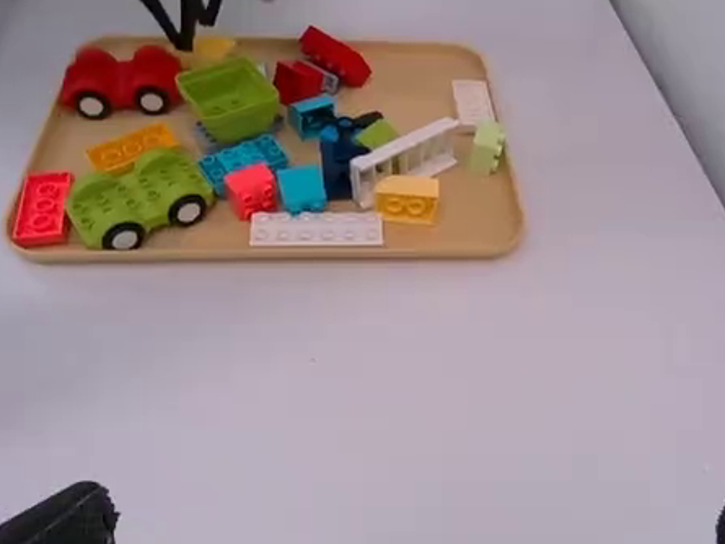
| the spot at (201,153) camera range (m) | 0.535 |
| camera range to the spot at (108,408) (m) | 0.400 |
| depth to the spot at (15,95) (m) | 0.583 |
